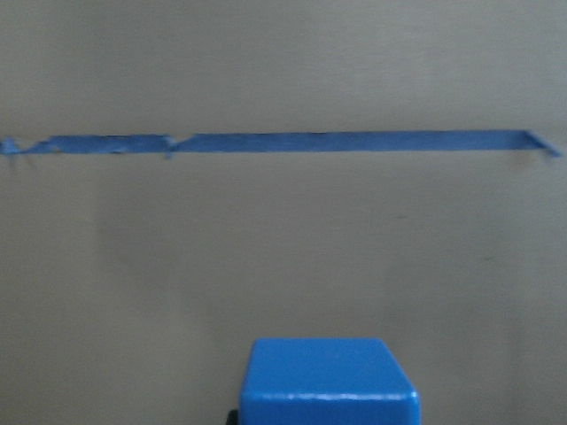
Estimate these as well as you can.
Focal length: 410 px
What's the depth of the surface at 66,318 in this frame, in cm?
22.0 cm
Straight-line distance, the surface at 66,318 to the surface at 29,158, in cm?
9.0 cm
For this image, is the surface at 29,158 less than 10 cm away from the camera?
nope
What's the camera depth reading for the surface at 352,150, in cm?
20.8 cm
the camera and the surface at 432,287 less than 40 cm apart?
yep
